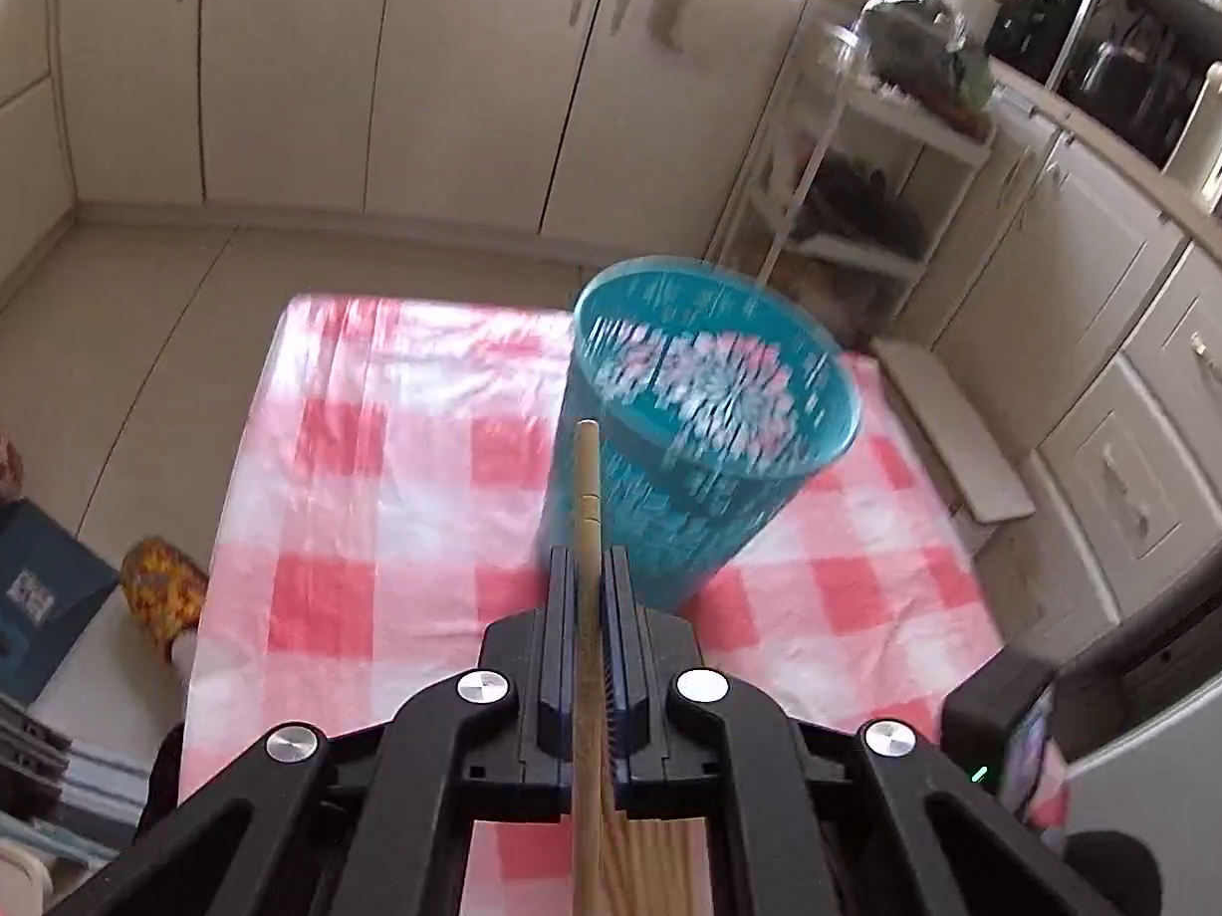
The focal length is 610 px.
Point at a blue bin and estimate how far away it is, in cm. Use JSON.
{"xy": [717, 394], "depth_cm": 33.0}
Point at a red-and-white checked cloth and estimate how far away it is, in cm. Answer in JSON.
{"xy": [384, 498], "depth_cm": 34.3}
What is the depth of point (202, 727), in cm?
21.9
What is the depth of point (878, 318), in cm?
119.4
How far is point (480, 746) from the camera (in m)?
0.07
